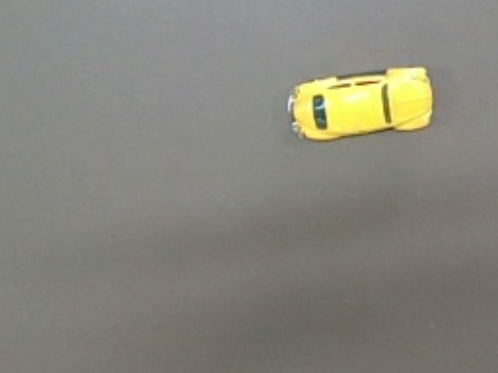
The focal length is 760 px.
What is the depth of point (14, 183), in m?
0.59
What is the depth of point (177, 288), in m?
0.61
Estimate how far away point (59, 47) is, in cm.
57.6
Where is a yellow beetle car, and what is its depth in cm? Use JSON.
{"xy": [382, 100], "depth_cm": 56.0}
